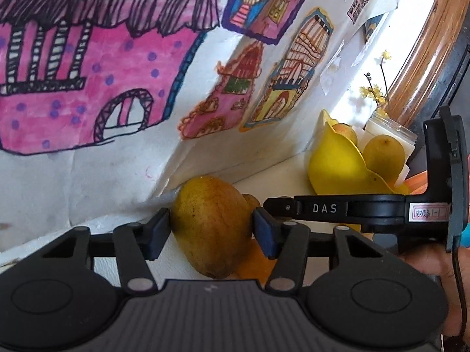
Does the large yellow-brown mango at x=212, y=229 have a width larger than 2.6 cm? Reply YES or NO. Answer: YES.
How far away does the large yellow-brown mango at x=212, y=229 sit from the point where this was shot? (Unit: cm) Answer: Roughly 12.4 cm.
